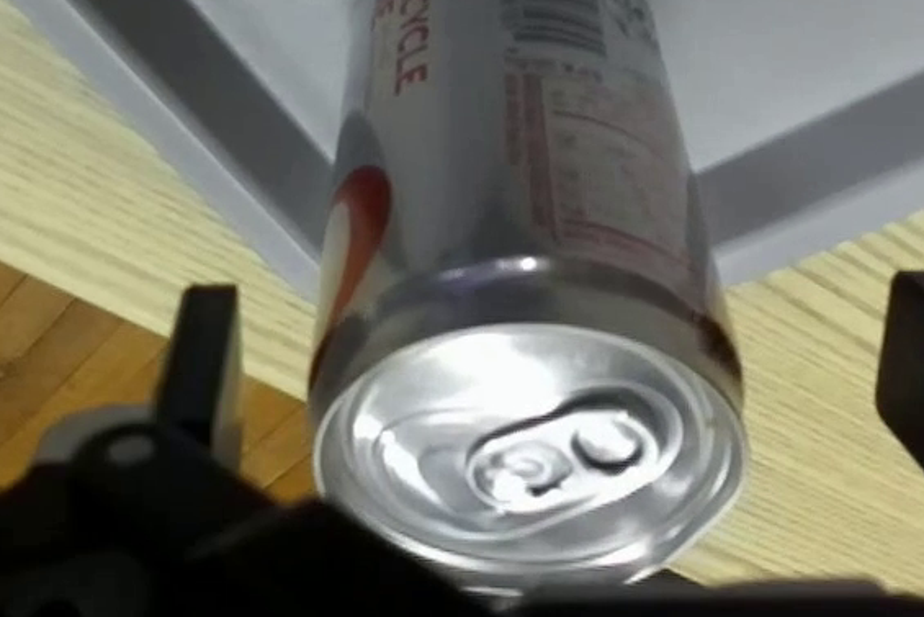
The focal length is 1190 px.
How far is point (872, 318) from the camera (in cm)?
27.9
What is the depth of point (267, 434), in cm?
143.6
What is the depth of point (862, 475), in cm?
31.5
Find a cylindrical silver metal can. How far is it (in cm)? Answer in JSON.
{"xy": [527, 370], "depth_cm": 14.1}
